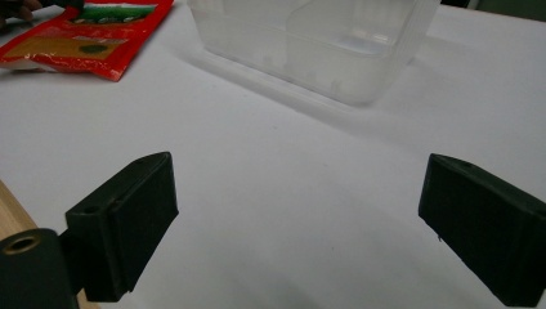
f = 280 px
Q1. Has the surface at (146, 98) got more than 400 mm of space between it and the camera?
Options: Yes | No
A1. No

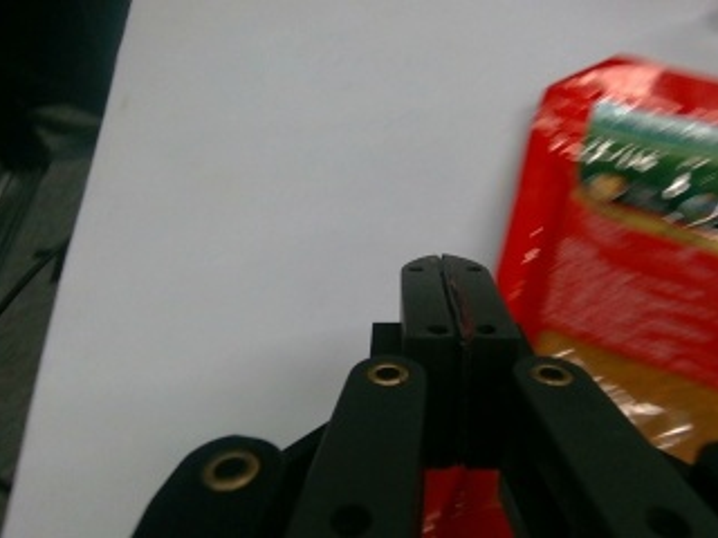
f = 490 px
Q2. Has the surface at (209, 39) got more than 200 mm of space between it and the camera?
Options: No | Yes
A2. Yes

